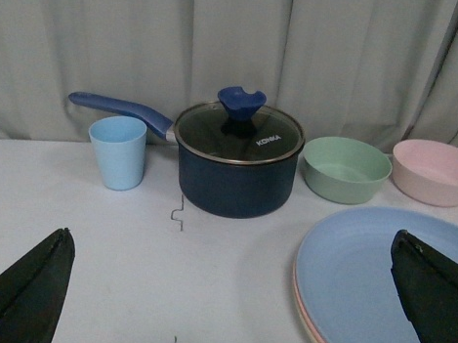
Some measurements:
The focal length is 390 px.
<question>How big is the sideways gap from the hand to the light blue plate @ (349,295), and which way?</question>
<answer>15.2 cm right</answer>
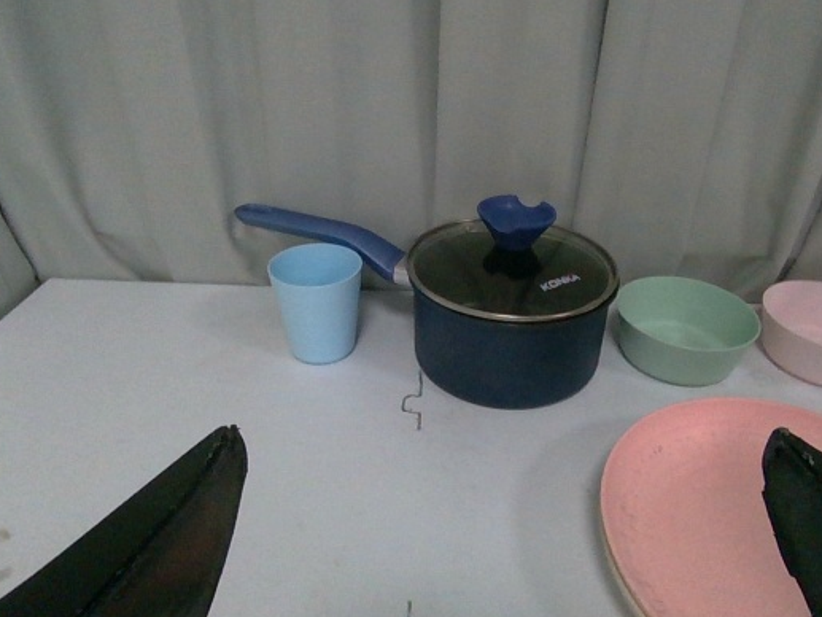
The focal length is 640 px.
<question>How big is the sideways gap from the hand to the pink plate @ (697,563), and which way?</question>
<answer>14.7 cm right</answer>
